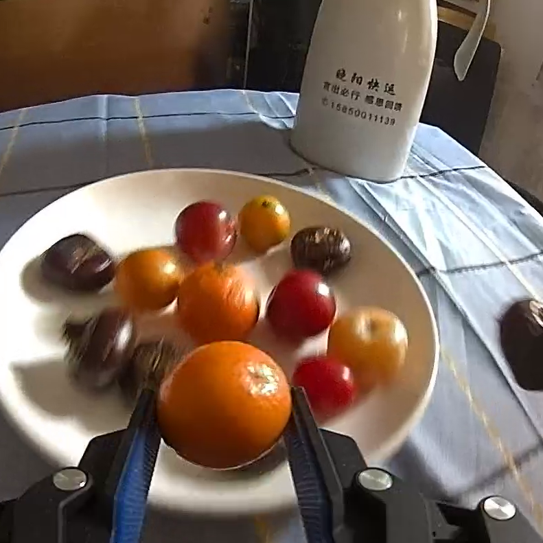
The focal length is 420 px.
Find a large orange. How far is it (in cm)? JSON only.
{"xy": [224, 403], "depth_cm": 9.7}
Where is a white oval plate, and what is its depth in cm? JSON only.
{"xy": [129, 211], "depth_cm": 29.8}
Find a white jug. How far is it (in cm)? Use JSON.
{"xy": [373, 44], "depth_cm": 33.5}
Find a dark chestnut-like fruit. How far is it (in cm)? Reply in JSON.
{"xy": [75, 264], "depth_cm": 23.6}
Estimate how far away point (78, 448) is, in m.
0.152
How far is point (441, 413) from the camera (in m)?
0.218
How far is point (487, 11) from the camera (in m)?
0.289
